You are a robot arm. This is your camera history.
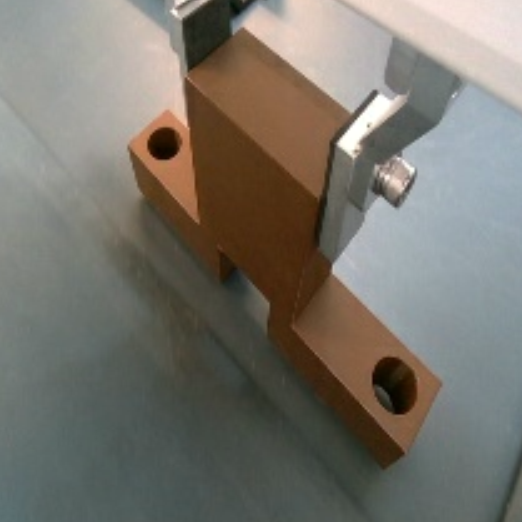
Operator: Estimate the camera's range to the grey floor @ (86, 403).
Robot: 6.6 in
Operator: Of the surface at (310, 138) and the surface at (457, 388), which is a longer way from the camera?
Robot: the surface at (457, 388)
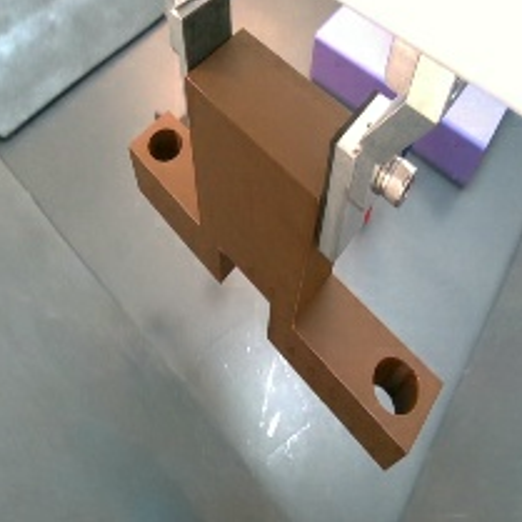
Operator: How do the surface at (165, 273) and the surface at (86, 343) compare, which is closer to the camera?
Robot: the surface at (86, 343)
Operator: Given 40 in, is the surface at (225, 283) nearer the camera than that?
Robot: yes
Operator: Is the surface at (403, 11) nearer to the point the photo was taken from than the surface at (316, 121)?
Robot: yes
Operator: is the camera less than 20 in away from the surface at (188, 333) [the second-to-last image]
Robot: yes
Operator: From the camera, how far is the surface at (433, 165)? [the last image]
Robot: 19.4 in
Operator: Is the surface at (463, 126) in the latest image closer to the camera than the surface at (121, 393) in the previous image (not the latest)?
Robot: no
